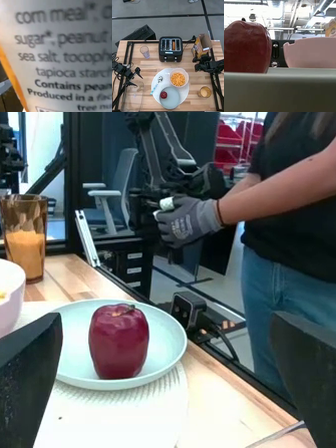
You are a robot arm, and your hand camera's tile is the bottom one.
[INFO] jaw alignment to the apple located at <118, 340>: 2.8 centimeters left and 12.0 centimeters down
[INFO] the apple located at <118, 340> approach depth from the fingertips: 18.5 centimeters
